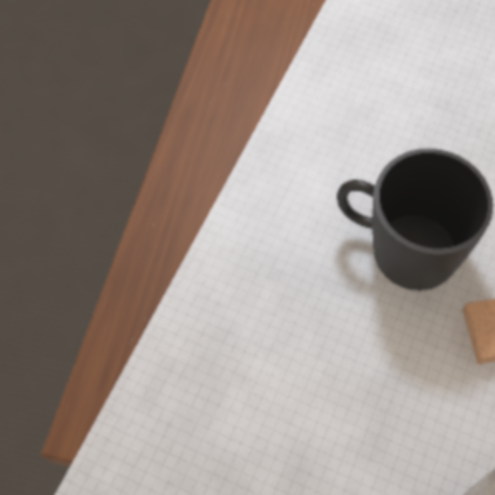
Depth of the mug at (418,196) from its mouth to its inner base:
0.09m
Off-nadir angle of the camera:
25°
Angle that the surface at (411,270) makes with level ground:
84°
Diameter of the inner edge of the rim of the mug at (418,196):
0.08m
